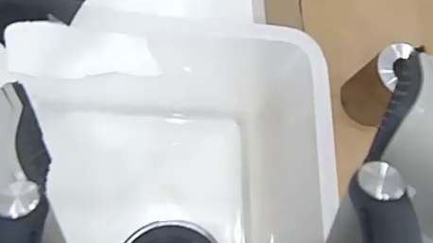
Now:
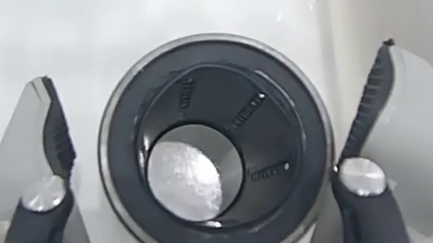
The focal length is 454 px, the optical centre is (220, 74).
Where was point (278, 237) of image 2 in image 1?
out of view
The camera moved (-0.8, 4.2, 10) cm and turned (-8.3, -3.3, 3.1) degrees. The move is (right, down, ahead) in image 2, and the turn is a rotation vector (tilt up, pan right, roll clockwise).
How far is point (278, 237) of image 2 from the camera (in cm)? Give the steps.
Same point in image 1: out of view, so can't triangulate
Depth by eye ≈ 9.2 cm
